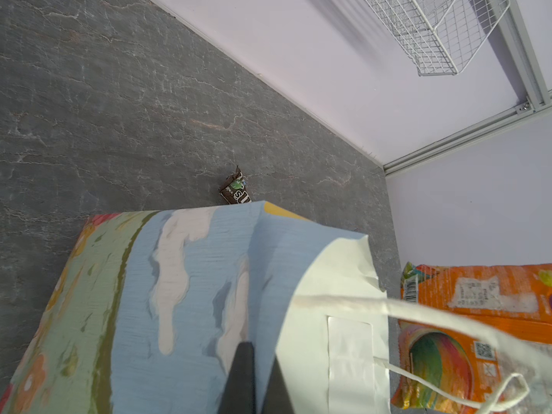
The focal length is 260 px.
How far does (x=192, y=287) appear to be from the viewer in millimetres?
115

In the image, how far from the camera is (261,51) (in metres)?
0.574

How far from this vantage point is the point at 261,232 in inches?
4.51

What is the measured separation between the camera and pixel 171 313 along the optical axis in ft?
0.370

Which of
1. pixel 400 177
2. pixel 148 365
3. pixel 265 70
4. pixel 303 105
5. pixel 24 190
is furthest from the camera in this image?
pixel 400 177

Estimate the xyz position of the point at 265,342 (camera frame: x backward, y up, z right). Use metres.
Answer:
(-0.086, -0.042, -0.004)

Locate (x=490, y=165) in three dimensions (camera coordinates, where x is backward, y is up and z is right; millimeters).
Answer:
(-771, 104, 571)

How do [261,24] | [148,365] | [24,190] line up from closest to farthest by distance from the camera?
1. [148,365]
2. [24,190]
3. [261,24]

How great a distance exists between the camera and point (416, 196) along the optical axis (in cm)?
87.6

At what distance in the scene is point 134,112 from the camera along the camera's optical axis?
1.187 ft

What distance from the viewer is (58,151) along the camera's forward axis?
0.282 m

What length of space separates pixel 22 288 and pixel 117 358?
209mm

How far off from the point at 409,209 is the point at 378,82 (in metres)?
0.400

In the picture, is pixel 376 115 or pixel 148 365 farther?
pixel 376 115

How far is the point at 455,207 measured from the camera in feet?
2.630

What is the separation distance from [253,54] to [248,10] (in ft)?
0.266

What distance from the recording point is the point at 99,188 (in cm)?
30.2

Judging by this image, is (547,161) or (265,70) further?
(547,161)

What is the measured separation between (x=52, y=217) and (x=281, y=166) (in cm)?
40.6

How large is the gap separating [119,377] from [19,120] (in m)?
0.314

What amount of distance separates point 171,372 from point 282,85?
2.089 ft

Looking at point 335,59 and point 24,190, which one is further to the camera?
point 335,59

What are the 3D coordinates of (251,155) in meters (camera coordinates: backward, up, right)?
(-0.507, 0.094, -0.050)
